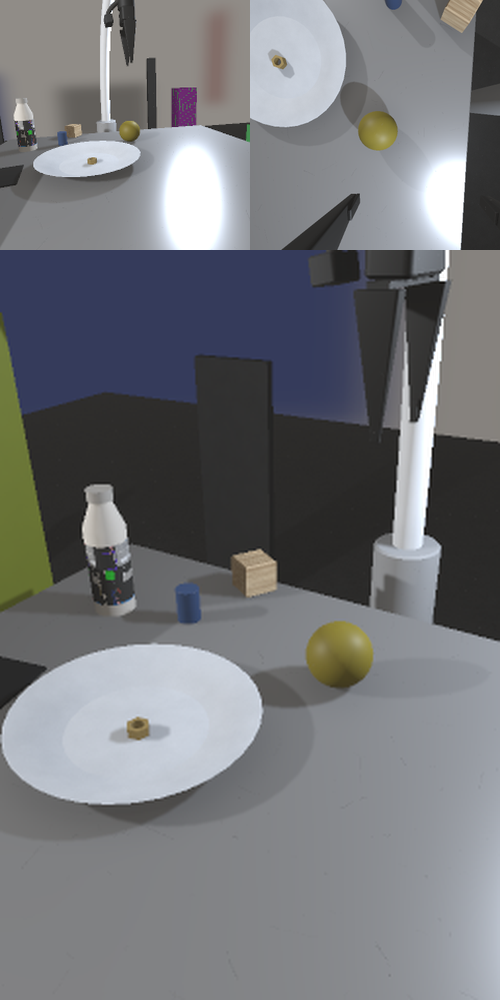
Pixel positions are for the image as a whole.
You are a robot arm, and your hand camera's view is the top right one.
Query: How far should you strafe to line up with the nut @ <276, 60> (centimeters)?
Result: Left: 23.3 centimeters.
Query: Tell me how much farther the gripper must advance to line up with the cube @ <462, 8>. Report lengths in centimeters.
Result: 19.6 centimeters.
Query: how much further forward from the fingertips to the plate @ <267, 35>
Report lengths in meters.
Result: 0.238 meters.
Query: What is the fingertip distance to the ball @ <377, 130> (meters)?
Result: 0.186 meters.
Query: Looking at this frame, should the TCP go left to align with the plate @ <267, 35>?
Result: Yes.
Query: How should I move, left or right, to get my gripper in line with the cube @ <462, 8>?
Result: Right.
